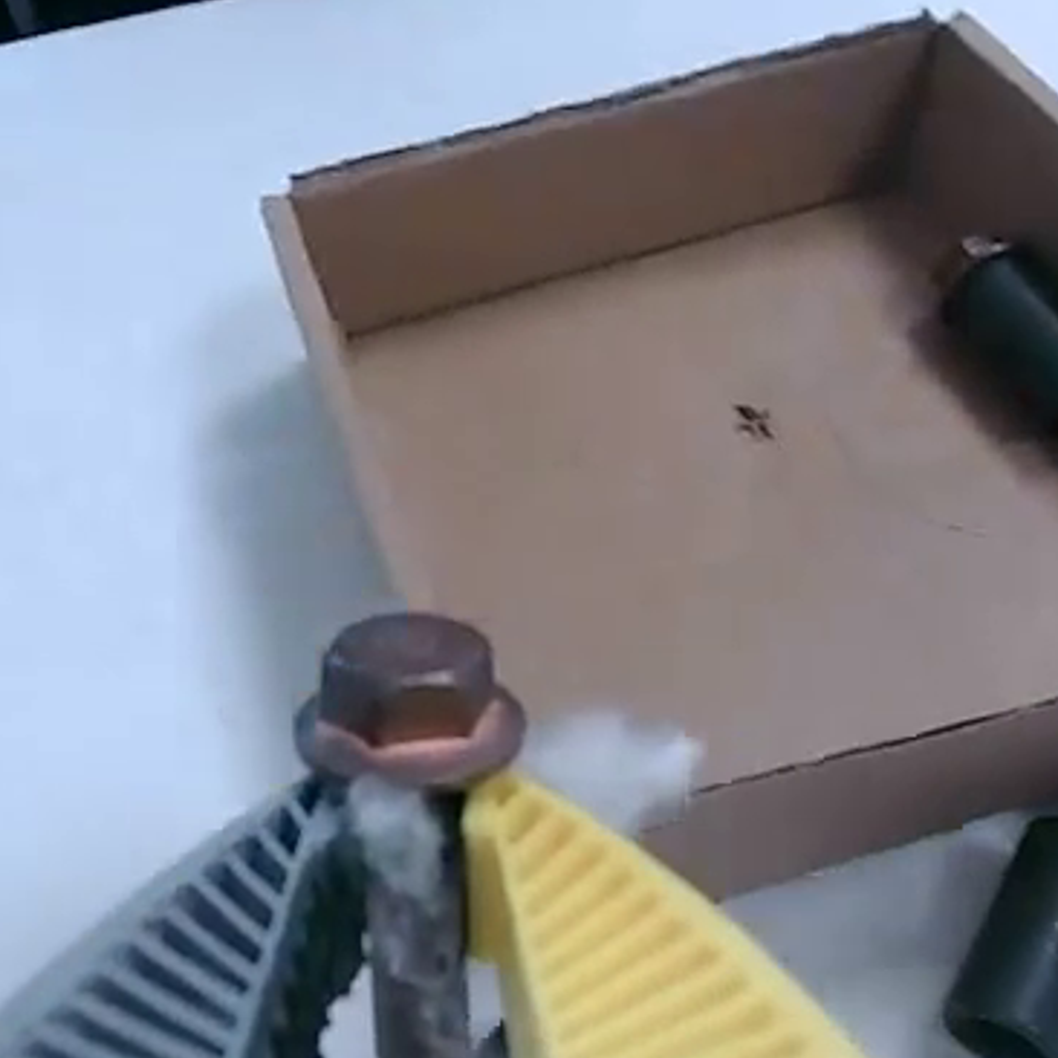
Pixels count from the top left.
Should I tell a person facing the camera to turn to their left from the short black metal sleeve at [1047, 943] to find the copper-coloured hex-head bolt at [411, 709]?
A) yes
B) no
B) no

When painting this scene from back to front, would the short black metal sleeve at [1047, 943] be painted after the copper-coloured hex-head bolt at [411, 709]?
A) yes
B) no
B) no

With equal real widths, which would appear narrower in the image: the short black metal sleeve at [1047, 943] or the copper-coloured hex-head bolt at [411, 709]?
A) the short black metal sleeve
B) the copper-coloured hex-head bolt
A) the short black metal sleeve

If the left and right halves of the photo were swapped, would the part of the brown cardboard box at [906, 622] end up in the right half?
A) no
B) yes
A) no

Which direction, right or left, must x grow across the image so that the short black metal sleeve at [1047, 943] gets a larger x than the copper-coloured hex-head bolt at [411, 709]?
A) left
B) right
B) right

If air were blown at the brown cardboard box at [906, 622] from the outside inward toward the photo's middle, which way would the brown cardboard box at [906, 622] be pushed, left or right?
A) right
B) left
B) left

